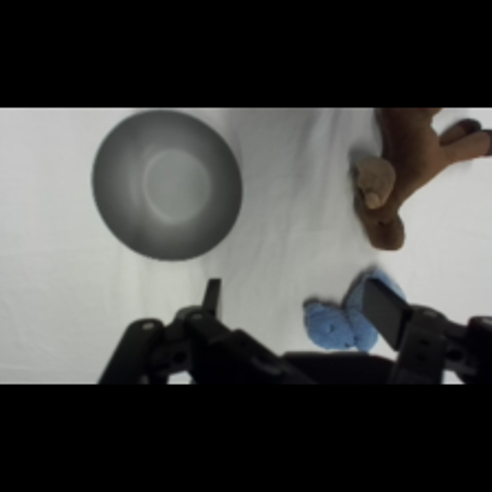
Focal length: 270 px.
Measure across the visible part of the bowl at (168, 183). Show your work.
Actual size ≈ 17.3 cm
Edges: (93, 185), (240, 185)
Size in the image = 240 − 93 = 147 px
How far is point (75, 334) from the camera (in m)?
0.434
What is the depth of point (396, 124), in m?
0.312
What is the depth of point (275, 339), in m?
0.440
